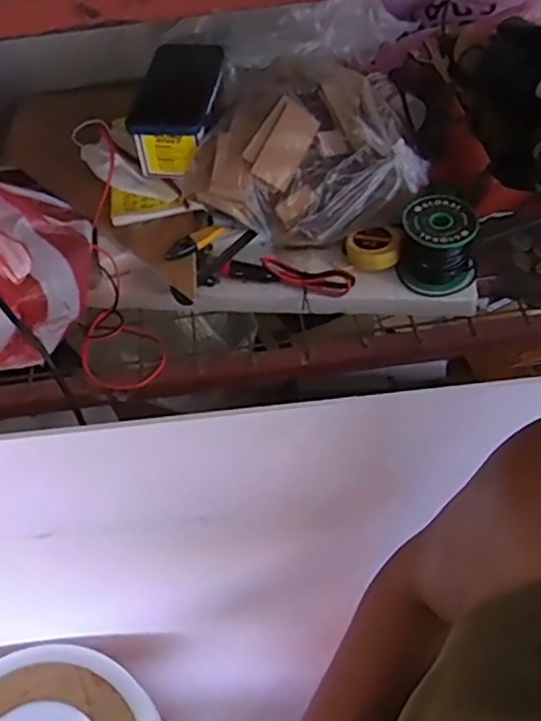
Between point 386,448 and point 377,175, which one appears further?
point 377,175

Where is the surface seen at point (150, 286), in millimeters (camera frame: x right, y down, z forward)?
(-126, -78, 688)

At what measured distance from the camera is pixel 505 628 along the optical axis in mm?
286

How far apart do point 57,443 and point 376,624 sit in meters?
0.30

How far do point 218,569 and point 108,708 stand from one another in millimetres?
200

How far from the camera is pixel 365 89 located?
0.64 meters

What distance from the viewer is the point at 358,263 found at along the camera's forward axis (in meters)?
0.68

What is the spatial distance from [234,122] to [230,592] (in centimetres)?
51.7

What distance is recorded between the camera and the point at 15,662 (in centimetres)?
77.2

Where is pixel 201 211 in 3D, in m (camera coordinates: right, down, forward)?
(-0.075, -0.162, 0.708)

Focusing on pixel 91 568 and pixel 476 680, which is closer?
pixel 476 680

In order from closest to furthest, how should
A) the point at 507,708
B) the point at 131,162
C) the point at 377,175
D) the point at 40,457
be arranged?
1. the point at 507,708
2. the point at 40,457
3. the point at 377,175
4. the point at 131,162

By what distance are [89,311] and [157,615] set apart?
36.0 cm

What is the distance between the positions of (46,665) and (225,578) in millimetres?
234

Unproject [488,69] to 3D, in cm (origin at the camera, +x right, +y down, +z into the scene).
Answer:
(23.0, -30.7, 68.2)

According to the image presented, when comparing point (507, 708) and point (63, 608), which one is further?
point (63, 608)

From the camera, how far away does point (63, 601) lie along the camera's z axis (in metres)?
0.74

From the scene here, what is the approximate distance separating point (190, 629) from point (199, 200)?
513 mm

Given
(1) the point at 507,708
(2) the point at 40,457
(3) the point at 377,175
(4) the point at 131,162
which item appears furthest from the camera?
(4) the point at 131,162

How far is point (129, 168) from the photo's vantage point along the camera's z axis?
29.37 inches

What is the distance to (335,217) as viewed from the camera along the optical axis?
0.64 meters

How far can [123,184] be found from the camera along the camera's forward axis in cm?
74.6

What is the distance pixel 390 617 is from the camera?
54.3cm
